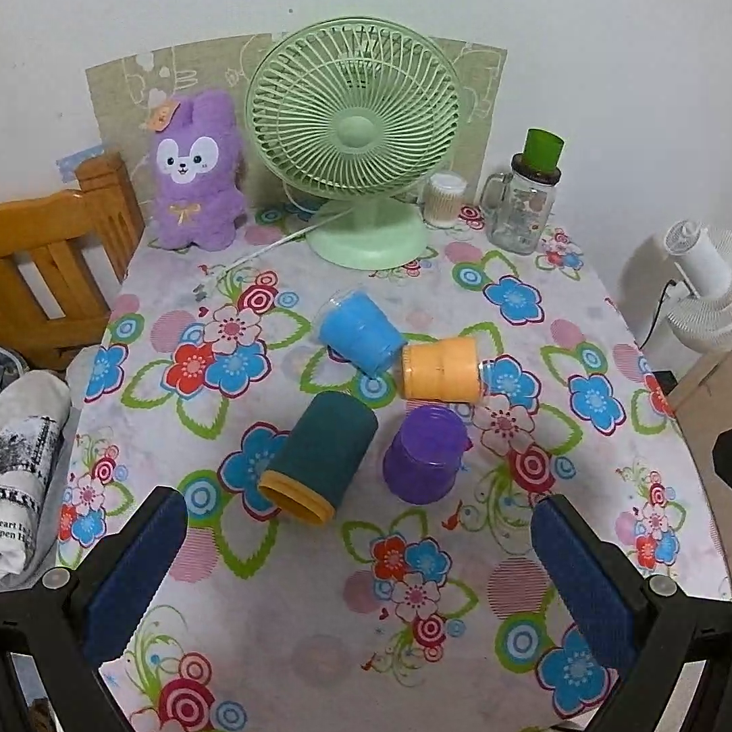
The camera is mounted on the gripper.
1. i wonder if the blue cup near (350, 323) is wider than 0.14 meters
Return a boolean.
false
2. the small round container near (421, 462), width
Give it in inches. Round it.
~2 inches
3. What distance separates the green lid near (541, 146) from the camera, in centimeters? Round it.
~46 centimeters
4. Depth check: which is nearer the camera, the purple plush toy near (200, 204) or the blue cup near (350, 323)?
the blue cup
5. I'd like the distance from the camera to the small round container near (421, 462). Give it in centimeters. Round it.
~31 centimeters
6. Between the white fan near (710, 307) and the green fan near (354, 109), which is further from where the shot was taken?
the white fan
